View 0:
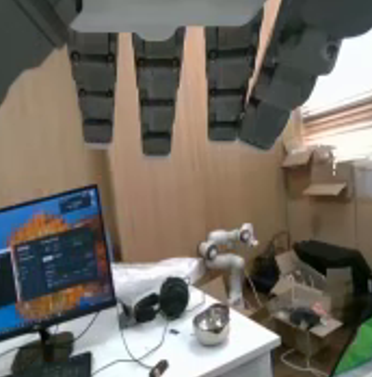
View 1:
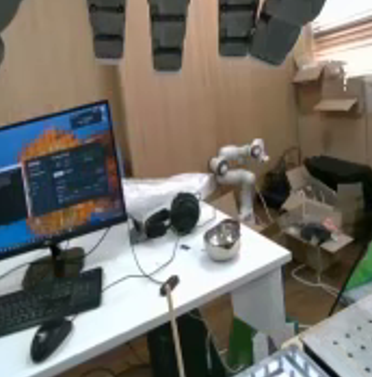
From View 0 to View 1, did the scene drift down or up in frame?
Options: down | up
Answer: up
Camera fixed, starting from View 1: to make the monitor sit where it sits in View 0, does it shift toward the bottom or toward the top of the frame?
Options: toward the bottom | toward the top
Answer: toward the bottom
